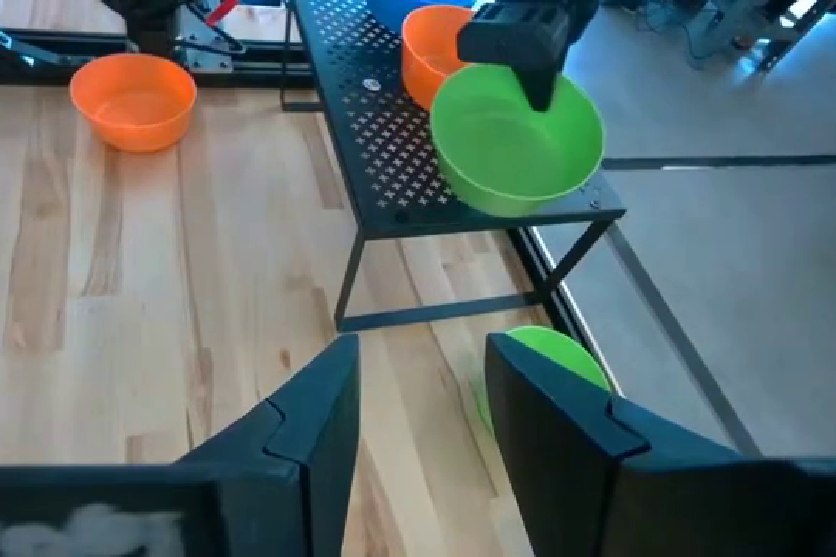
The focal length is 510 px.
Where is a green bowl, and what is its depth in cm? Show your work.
Pixel: (517, 153)
Edges: (434, 140), (603, 140)
Size in pixels = 603 - 434 = 169 px
Physical size ≈ 11.8 cm
Depth = focal length × physical size / size in pixels = 510 × 11.8 / 169 = 35.6 cm
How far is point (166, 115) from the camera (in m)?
0.559
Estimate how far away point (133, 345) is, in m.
0.415
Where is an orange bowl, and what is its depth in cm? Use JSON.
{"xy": [132, 90], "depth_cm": 56.0}
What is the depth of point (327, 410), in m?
0.070
